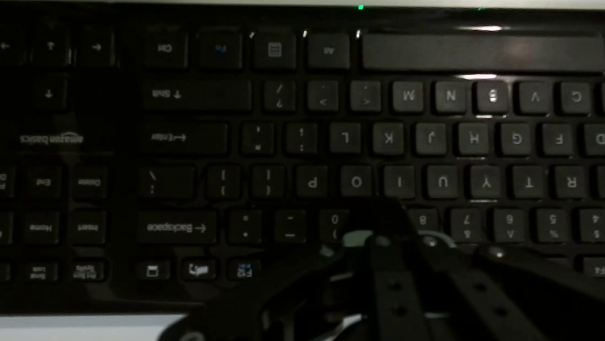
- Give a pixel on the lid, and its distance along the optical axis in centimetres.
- I can't tell, because I don't see any lid.
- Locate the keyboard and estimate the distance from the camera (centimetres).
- x=194, y=96, 17.5 centimetres
